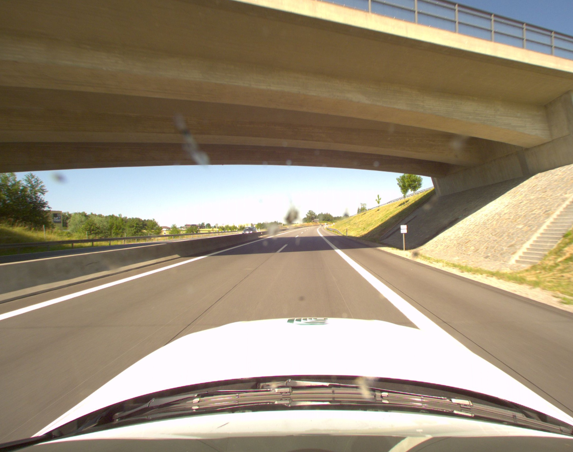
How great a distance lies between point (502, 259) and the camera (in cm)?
1005

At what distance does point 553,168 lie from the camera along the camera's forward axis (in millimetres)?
14279

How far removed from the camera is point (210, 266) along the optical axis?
9.91 metres

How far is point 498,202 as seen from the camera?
50.3 ft

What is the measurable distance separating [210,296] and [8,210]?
32202 mm

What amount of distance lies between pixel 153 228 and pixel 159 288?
8117cm

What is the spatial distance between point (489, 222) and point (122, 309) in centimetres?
1744

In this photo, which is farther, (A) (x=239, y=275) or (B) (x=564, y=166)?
(B) (x=564, y=166)

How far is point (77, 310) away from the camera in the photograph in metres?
4.95

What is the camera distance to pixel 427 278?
669 centimetres

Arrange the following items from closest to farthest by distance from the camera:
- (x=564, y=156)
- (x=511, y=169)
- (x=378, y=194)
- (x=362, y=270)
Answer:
(x=362, y=270) → (x=564, y=156) → (x=511, y=169) → (x=378, y=194)

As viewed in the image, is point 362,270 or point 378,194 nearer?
point 362,270

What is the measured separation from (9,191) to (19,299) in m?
29.9

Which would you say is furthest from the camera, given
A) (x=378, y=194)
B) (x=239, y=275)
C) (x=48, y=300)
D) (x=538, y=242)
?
(x=378, y=194)

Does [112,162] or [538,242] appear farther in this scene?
[112,162]

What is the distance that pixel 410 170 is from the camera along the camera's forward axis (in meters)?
24.3

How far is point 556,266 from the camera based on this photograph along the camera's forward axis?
7.91m

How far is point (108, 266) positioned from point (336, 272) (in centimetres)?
744

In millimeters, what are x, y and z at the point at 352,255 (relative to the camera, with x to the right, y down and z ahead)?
(3403, 1459, 12516)

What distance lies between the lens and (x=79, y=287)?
6.76m

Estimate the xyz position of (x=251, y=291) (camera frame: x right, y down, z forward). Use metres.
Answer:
(-0.80, 1.50, 5.88)

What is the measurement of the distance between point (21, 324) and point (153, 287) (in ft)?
8.10

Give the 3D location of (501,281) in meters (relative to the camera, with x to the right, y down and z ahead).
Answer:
(5.67, 1.45, 6.18)
